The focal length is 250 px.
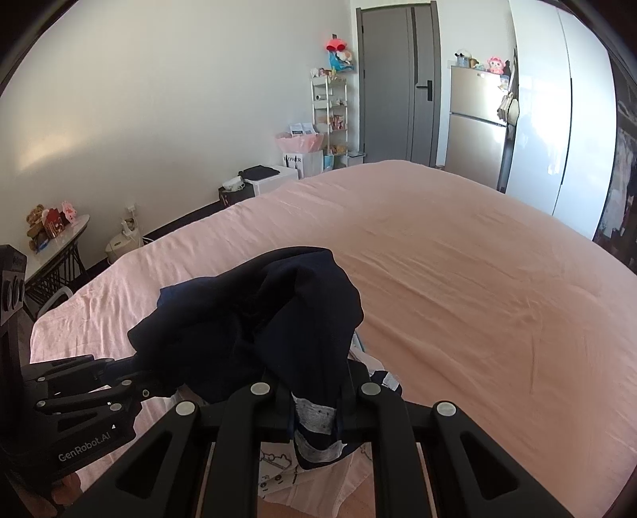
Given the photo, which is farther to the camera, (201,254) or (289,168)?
(289,168)

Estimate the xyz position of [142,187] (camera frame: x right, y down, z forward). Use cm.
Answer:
(-107.2, -53.9, 112.9)

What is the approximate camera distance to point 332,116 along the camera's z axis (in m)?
1.78

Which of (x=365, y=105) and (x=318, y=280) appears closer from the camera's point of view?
(x=318, y=280)

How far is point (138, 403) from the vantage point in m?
0.09

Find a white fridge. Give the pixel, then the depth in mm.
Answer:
(474,124), 1147 mm

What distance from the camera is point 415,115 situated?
1.70 meters

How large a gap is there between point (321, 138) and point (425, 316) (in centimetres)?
174.7

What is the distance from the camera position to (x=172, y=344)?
12.5 centimetres

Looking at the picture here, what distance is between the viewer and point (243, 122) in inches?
54.94

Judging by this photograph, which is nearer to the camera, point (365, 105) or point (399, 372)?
point (399, 372)

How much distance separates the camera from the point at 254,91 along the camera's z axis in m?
1.32

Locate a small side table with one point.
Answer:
(56,243)

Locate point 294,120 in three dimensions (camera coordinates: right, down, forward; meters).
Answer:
(-0.194, -1.233, 1.658)

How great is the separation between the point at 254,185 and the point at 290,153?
0.43 meters

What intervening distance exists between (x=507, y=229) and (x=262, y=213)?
0.60 m

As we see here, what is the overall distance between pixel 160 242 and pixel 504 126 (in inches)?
72.64

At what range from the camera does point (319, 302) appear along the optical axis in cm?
10.9

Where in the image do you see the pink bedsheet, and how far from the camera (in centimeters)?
(478, 279), 33.4 centimeters

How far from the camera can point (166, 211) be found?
1315 millimetres
